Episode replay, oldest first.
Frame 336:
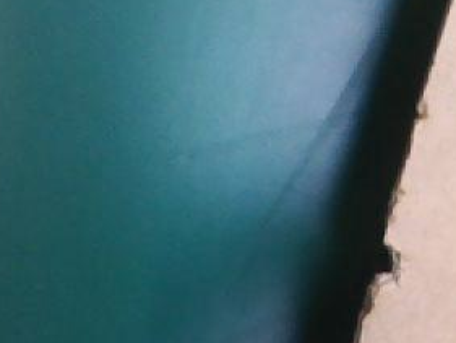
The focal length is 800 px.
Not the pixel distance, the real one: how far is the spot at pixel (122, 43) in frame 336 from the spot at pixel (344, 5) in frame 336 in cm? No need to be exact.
5
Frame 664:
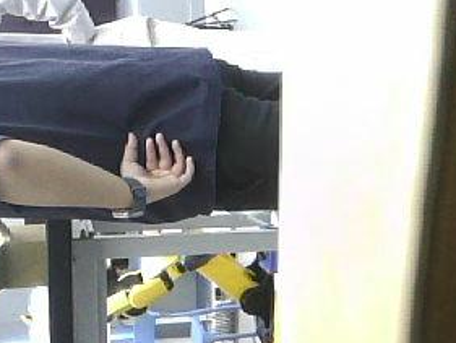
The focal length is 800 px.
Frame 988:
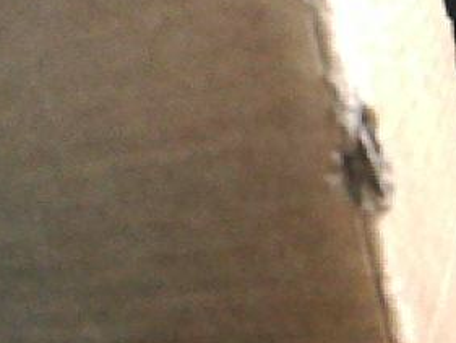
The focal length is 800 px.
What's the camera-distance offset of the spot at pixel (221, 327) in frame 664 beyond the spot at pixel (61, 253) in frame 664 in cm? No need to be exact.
275
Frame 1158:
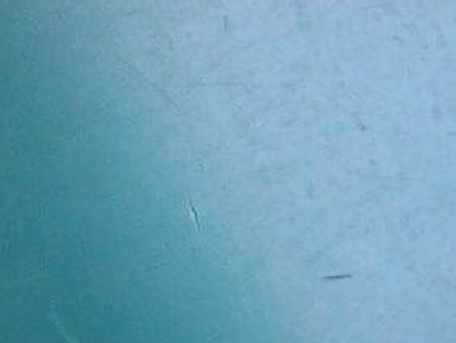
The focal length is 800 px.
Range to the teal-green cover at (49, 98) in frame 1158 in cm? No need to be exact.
27
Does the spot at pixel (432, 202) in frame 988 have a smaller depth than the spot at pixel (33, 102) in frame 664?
Yes
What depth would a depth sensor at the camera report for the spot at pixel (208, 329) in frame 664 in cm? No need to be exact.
449
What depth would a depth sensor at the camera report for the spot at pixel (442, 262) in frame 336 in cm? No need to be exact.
17
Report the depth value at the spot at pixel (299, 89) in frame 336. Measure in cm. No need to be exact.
18
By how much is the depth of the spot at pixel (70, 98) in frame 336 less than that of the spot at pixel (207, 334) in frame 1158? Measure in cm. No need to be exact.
7
